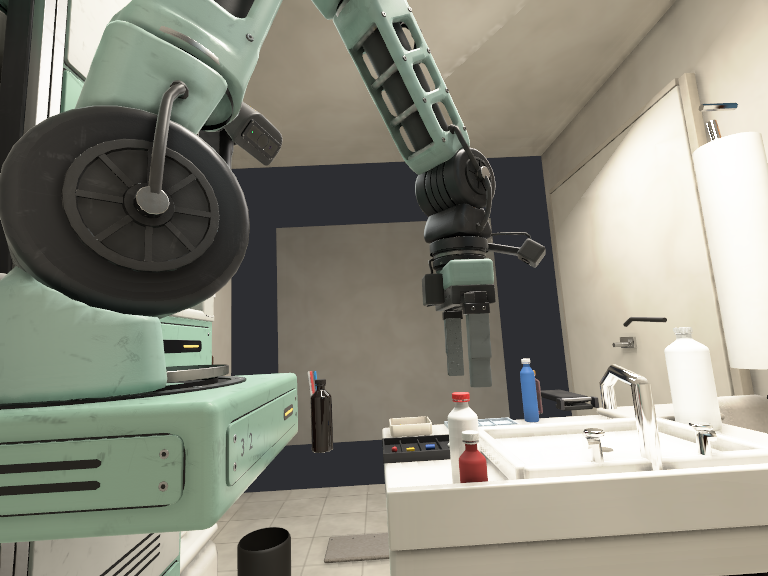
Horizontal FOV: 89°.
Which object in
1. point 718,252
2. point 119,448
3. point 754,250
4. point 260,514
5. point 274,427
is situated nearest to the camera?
point 119,448

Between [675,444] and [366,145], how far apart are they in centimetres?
272.8

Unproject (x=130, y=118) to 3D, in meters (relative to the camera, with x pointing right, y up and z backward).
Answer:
(-0.138, 0.092, -0.211)

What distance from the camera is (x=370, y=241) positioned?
4.85 metres

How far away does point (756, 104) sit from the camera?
1.46m

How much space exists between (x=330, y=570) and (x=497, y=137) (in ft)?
9.73

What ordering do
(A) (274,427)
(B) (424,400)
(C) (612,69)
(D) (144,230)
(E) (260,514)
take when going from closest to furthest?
(D) (144,230) → (A) (274,427) → (C) (612,69) → (E) (260,514) → (B) (424,400)

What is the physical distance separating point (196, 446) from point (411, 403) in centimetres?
462.6

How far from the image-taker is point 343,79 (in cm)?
221.8

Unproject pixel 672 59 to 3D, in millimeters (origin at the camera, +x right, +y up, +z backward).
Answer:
(1371, 1086, -1846)

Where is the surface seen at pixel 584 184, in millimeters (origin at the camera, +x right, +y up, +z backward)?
(1313, 678, -2545)

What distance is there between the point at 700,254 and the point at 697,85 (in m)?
0.75

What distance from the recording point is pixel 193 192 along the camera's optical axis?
0.23 m

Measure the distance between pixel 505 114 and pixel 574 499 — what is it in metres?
2.71

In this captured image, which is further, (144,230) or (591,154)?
(591,154)

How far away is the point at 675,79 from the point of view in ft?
5.77

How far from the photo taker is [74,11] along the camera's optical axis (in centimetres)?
41.9

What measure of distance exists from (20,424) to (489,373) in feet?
1.12

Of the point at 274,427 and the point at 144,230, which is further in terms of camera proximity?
the point at 274,427

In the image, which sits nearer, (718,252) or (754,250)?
(754,250)

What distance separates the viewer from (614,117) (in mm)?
2297

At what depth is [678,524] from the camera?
0.42 metres

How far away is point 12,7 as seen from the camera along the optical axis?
338 mm
